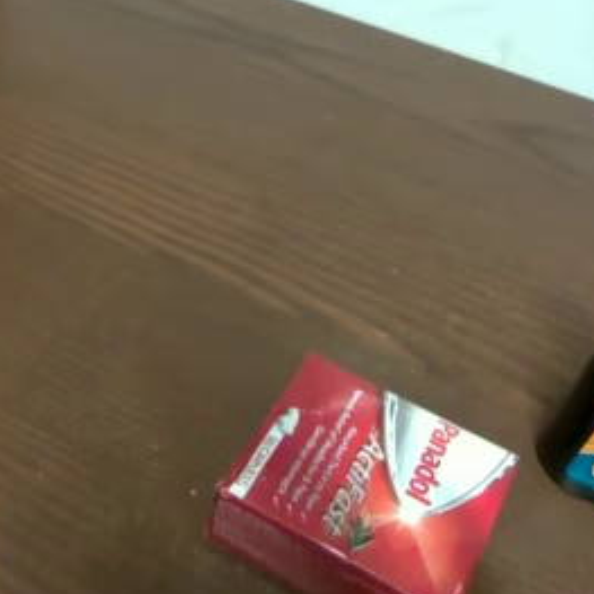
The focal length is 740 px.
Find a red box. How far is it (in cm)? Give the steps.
Location: (360, 493)
Edge pixels: (250, 444), (477, 561)
Apparent size = √((477 - 250)² + (561 - 444)²) = 255 px
Actual size ≈ 8.1 cm
Depth = focal length · actual size / apparent size = 740 · 8.1 / 255 = 23.5 cm
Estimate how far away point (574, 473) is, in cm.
28.8
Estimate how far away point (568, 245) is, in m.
0.428
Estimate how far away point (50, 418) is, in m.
0.278
